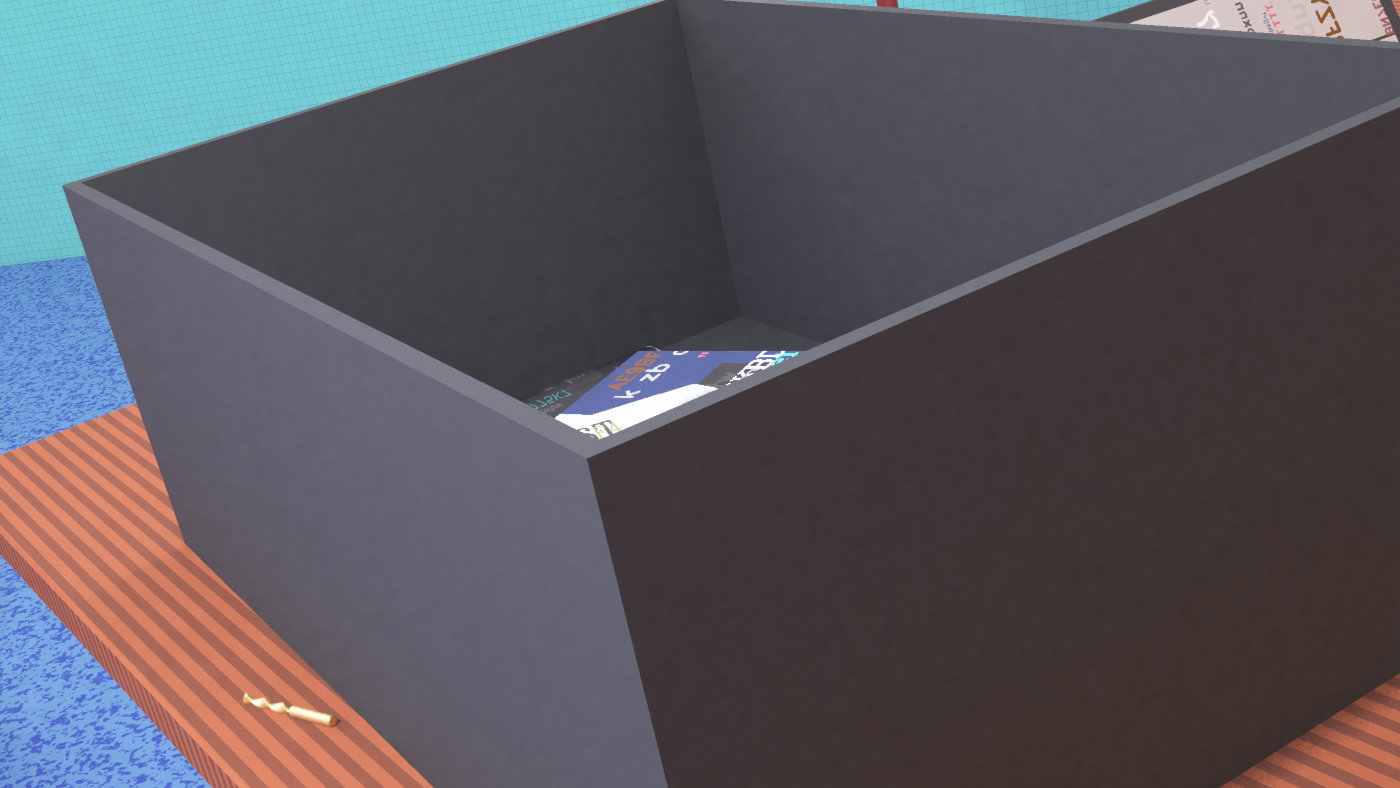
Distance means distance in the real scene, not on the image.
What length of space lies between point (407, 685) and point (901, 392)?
29.3cm

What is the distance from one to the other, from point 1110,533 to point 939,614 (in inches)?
2.86

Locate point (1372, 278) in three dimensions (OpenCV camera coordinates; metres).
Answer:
(0.237, -0.041, 0.643)

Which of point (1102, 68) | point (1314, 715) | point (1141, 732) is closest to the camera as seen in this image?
point (1141, 732)

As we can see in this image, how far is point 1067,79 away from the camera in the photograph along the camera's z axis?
0.865 meters

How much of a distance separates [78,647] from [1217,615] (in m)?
2.105

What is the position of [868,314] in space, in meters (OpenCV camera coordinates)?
(0.101, -0.048, 1.089)

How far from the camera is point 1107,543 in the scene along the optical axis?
0.601m

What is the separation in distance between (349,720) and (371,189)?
1.175 ft

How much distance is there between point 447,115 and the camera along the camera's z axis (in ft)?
3.550

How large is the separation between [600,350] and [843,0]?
9.041ft

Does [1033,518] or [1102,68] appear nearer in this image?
[1033,518]

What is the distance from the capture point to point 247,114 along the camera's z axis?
4.270 m

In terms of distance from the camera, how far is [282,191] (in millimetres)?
1039

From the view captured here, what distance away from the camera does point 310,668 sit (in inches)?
34.94

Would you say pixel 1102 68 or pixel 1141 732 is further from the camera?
pixel 1102 68

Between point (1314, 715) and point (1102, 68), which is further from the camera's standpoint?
point (1102, 68)

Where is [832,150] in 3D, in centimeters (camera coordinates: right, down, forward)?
(7.7, -14.1, 105.8)

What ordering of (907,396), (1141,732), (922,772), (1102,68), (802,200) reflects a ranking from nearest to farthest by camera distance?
(907,396), (922,772), (1141,732), (1102,68), (802,200)

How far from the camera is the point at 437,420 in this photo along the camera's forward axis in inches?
22.99

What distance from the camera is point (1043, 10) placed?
368.8 cm

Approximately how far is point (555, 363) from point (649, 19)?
22.4 cm

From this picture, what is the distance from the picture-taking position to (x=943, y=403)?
1.805ft
